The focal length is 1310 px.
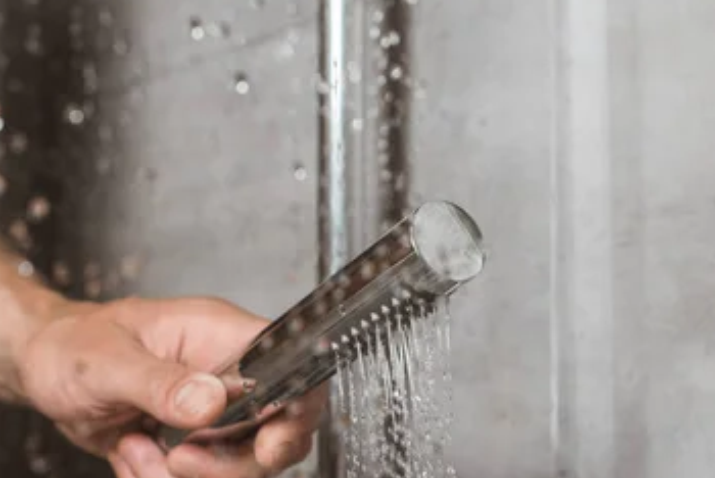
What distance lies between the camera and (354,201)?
2.35 ft

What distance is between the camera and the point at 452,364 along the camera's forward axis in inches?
26.2

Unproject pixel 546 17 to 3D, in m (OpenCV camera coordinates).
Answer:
(0.10, -0.12, 0.71)

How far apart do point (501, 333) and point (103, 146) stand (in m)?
0.23

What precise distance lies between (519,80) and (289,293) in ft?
0.56

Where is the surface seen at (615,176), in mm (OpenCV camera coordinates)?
(134, -32, 682)

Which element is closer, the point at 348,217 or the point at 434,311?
the point at 434,311

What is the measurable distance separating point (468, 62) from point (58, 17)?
22cm

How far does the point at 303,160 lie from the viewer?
2.34ft

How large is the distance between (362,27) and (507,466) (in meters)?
0.25

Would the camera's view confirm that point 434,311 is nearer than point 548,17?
Yes

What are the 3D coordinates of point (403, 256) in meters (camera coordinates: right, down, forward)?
(0.02, 0.01, 0.51)

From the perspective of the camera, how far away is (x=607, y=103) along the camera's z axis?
0.69 metres

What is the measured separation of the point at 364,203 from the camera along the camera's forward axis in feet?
2.35

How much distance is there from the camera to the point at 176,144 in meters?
0.67

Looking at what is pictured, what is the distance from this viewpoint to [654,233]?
0.66 meters

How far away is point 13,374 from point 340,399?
0.15 m

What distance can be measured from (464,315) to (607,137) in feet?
0.39

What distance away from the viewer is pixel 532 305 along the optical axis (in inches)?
27.5

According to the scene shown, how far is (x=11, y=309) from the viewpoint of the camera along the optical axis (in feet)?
2.01
